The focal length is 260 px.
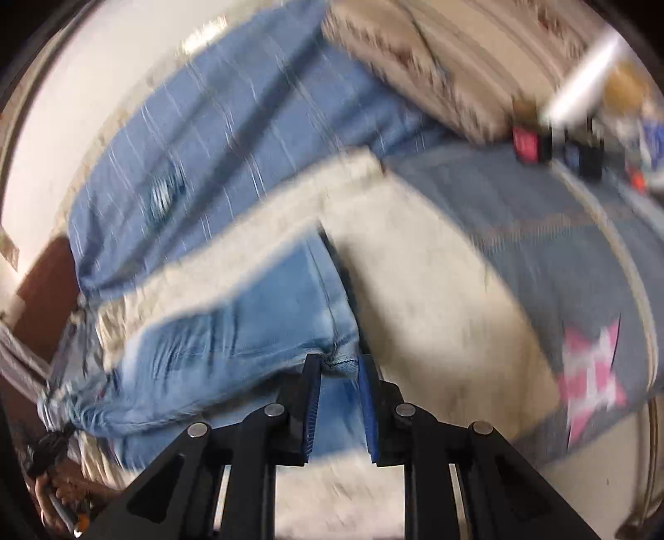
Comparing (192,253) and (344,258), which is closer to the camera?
(344,258)

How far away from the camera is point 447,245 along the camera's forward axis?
21.7cm

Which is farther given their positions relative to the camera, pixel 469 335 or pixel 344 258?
pixel 344 258

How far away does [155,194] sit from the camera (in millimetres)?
458

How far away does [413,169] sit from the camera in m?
0.311

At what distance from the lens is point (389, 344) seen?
19.3 centimetres

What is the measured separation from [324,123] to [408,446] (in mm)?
473

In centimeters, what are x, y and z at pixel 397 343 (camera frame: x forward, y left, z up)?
(19.0, -4.9, -4.1)

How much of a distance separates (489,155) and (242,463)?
405 millimetres

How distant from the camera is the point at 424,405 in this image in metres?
0.160

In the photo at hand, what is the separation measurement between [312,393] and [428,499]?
2.30 inches

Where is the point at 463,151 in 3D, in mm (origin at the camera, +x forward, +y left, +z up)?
(301, -192, 206)

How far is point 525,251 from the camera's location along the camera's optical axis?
17.7cm

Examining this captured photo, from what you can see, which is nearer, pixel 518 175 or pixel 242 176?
pixel 518 175

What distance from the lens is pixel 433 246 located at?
0.224 meters

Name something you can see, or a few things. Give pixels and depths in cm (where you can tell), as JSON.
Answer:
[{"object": "cream blanket", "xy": [435, 299], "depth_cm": 19.4}, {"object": "jeans", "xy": [257, 316]}]

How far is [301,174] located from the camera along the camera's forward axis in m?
0.416

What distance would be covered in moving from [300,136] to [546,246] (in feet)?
1.370
